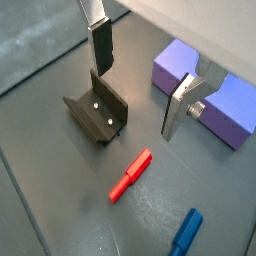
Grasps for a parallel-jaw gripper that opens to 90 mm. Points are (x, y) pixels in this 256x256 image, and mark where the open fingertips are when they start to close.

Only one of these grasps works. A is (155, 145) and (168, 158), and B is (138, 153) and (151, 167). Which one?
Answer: B

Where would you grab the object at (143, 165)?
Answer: [[123, 167], [138, 187]]

